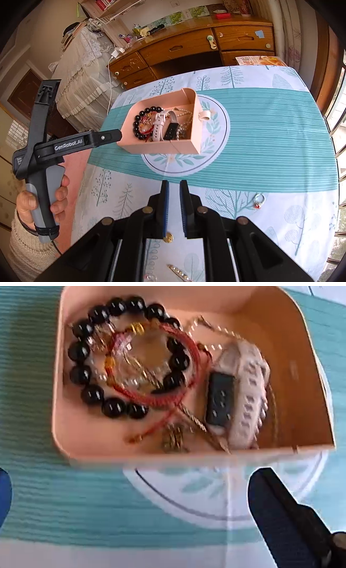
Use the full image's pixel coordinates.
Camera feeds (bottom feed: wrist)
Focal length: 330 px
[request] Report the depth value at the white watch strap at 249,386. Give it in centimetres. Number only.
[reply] 18.6
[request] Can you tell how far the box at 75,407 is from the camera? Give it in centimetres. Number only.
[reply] 20.9
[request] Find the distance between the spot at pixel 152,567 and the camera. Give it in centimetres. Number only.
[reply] 19.7
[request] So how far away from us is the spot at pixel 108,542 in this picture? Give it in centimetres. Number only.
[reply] 19.4
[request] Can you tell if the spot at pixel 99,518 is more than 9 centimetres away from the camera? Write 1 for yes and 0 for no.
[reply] 1
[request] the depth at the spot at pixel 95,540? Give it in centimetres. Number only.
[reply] 19.3
